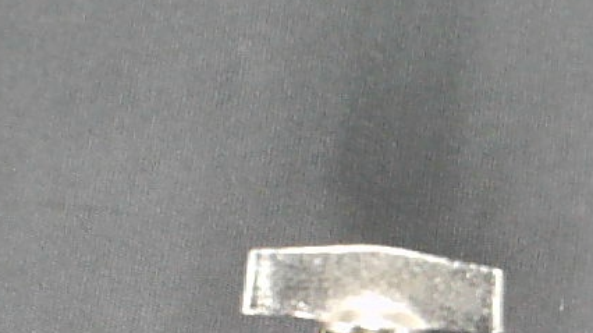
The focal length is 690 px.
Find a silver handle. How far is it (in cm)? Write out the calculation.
Location: (373, 290)
Opposite edges: (244, 289), (503, 289)
Size in the image = 503 - 244 = 259 px
Actual size ≈ 4.5 cm
Distance from the camera = focal length * actual size / size in the image = 690 * 4.5 / 259 = 12.0 cm
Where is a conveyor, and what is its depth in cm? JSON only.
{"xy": [361, 88], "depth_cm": 34.0}
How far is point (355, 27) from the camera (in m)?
0.34
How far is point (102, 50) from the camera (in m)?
0.34
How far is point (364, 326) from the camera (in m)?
0.12
